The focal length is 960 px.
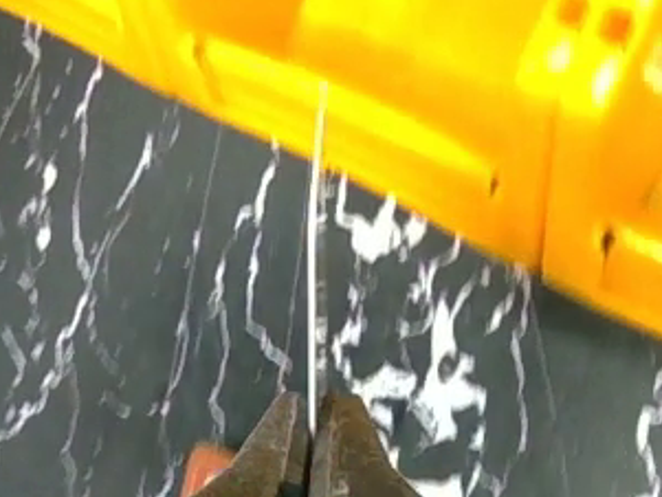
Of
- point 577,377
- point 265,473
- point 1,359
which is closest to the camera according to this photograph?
point 265,473

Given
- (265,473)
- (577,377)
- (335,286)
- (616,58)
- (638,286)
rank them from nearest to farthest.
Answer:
(265,473) → (616,58) → (638,286) → (577,377) → (335,286)

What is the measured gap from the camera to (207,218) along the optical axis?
0.318 m

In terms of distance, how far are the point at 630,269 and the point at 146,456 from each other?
0.191m

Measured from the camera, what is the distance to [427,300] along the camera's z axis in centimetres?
28.0

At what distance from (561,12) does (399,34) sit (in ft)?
0.335

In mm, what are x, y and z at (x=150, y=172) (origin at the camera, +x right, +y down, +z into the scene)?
(-61, -25, 329)

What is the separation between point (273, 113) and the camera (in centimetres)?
26.1

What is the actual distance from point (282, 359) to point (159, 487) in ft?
0.227

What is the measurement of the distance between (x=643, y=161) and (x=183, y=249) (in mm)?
160

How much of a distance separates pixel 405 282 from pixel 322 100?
0.214 feet

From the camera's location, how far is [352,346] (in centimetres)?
29.2

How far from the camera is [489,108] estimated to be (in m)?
0.267

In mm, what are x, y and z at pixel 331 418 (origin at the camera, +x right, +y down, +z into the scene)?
(0, 23, 127)

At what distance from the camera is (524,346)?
266mm

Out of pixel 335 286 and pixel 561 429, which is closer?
pixel 561 429

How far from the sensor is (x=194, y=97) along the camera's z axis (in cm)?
27.8

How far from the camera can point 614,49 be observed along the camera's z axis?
0.582 feet

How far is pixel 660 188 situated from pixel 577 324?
1.69 inches

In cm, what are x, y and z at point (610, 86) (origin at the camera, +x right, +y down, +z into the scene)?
(5.2, -3.0, 17.8)

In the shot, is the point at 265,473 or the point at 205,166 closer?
the point at 265,473

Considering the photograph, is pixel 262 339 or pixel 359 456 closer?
pixel 359 456

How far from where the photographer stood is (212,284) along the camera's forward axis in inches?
12.51
